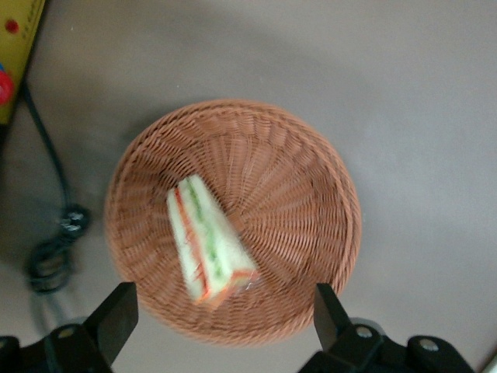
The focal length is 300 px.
With the gripper not moving, is it right or left that the unlabelled sandwich must go in the image to align with it?
1) left
2) right
2
If the basket located at (x=303, y=178) moves right, does it get farther from the gripper?
1) Yes
2) No
1
What vertical direction in the picture is the basket located at (x=303, y=178) from the unlabelled sandwich, up or down?
1) down
2) up
2
Would moving the gripper ahead by 300 mm carry its fingertips past the unlabelled sandwich?
1) Yes
2) No
1
